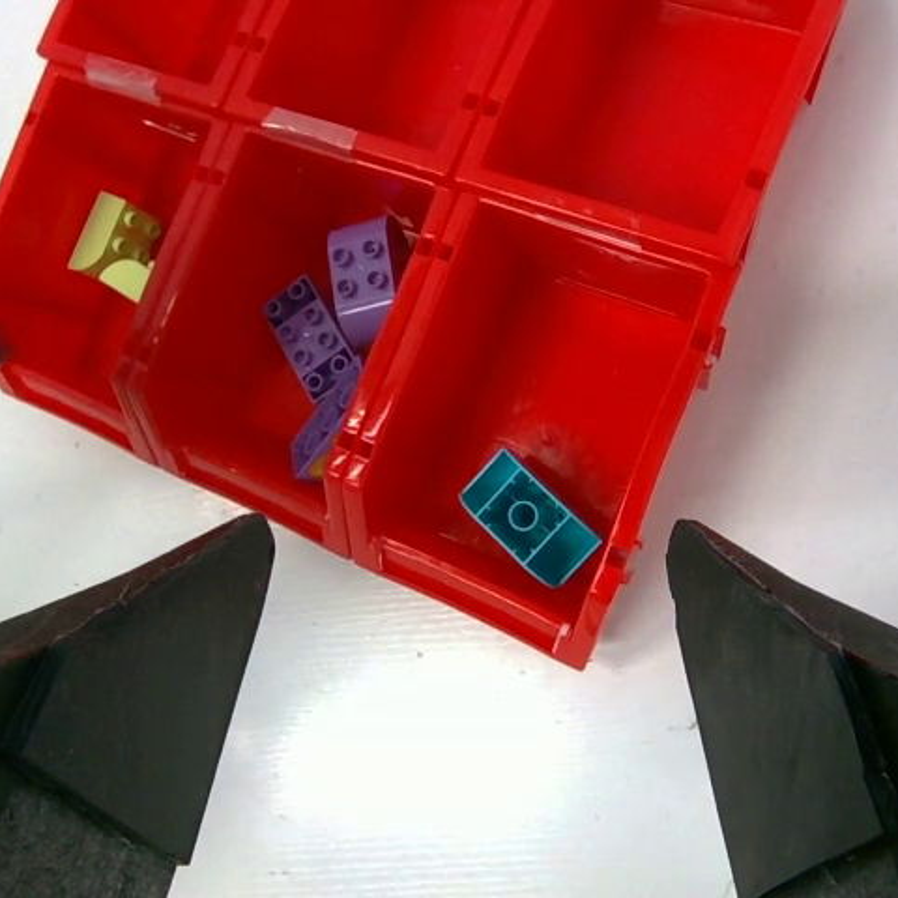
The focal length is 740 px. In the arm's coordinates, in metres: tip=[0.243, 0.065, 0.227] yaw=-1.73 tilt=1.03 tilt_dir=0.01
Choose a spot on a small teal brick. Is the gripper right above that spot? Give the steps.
Small teal brick: at (545, 537)
Going straight down, the gripper lands at: (599, 539)
Offset right in the image ≈ -0.023 m
Offset up in the image ≈ 0.000 m
Image right, in the arm's axes = (cos(yaw), sin(yaw)) = (cos(-1.73), sin(-1.73)) = (-0.159, -0.987)
Image up, in the arm's axes = (-sin(yaw), cos(yaw)) = (0.987, -0.159)
Move = offset right × image right + offset up × image up = -0.023 × (-0.159, -0.987) + 0.000 × (0.987, -0.159) = (0.004, 0.023) m
New position = tip + move = (0.243, 0.065) + (0.004, 0.023) = (0.247, 0.088) m
Distance to move = √(0.004² + 0.023²) = 0.023 m
Lined up (within 0.02 m)? 0.023 ≥ 0.02, so no
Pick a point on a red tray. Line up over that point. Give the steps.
Red tray: at (575, 154)
Going straight down, the gripper lands at: (599, 539)
Offset right in the image ≈ -0.010 m
Offset up in the image ≈ 0.194 m
Image right, in the arm's axes = (cos(yaw), sin(yaw)) = (cos(-1.73), sin(-1.73)) = (-0.159, -0.987)
Image up, in the arm's axes = (-sin(yaw), cos(yaw)) = (0.987, -0.159)
Move = offset right × image right + offset up × image up = -0.010 × (-0.159, -0.987) + 0.194 × (0.987, -0.159) = (0.193, -0.021) m
New position = tip + move = (0.243, 0.065) + (0.193, -0.021) = (0.436, 0.044) m
Distance to move = √(0.193² + (-0.021)²) = 0.194 m
Already lined up (within 0.02 m)? 0.194 ≥ 0.02, so no
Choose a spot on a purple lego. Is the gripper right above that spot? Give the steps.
Purple lego: at (309, 335)
Going straight down, the gripper lands at: (599, 539)
Offset right in the image ≈ -0.148 m
Offset up in the image ≈ 0.105 m
Image right, in the arm's axes = (cos(yaw), sin(yaw)) = (cos(-1.73), sin(-1.73)) = (-0.159, -0.987)
Image up, in the arm's axes = (-sin(yaw), cos(yaw)) = (0.987, -0.159)
Move = offset right × image right + offset up × image up = -0.148 × (-0.159, -0.987) + 0.105 × (0.987, -0.159) = (0.127, 0.129) m
New position = tip + move = (0.243, 0.065) + (0.127, 0.129) = (0.370, 0.194) m
Distance to move = √(0.127² + 0.129²) = 0.181 m
Lined up (within 0.02 m)? 0.181 ≥ 0.02, so no
